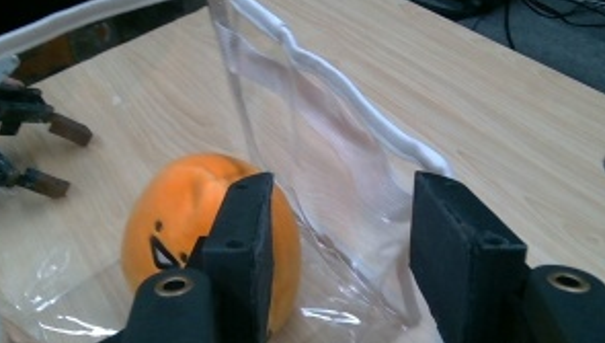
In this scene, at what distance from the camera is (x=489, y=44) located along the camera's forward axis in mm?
549

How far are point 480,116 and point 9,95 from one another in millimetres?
472

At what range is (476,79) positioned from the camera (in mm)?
508

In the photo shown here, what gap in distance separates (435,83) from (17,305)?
460mm

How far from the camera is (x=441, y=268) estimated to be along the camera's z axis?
86 millimetres

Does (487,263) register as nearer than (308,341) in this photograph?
Yes

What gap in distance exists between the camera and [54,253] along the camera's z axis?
1.283 ft

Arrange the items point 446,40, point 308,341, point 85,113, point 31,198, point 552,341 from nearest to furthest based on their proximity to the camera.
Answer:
1. point 552,341
2. point 308,341
3. point 31,198
4. point 85,113
5. point 446,40

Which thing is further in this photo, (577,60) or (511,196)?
(577,60)

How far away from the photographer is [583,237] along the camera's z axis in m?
0.366

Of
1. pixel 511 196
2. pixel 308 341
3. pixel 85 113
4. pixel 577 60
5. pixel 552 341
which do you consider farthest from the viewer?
pixel 577 60

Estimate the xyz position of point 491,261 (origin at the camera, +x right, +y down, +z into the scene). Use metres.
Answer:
(0.031, 0.015, 0.072)

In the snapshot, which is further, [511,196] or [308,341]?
[511,196]

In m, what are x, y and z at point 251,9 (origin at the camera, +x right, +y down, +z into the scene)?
(-0.027, -0.086, 0.239)

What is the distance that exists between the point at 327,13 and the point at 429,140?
271mm

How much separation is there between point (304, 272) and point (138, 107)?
0.288 meters

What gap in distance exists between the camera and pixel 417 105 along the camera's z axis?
1.590ft

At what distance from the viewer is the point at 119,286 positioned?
36.5 cm

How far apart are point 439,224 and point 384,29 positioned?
540 mm

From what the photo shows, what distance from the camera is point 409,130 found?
0.461m

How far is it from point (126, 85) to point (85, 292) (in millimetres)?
275

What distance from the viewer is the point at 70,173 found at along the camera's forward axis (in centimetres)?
45.3

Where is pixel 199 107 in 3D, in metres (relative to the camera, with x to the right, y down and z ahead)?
(-0.116, -0.072, 0.506)
